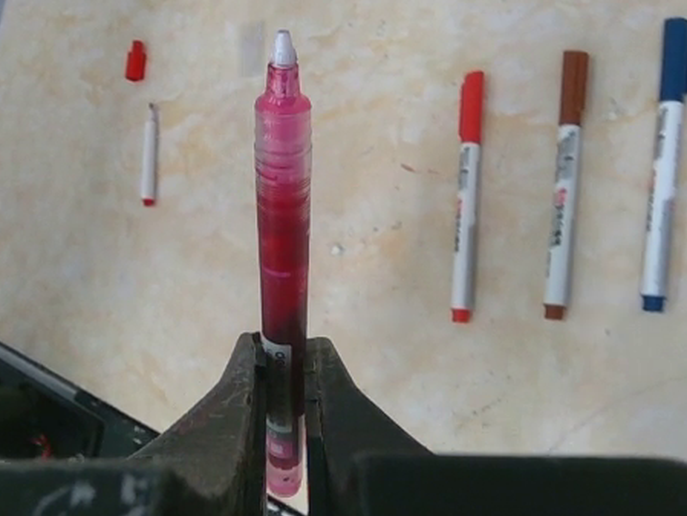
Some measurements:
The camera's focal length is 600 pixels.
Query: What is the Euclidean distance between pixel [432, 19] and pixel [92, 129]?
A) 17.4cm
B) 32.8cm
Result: B
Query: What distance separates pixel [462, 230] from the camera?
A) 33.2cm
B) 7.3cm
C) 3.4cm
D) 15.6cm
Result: A
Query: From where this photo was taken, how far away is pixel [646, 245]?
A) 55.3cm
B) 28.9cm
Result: B
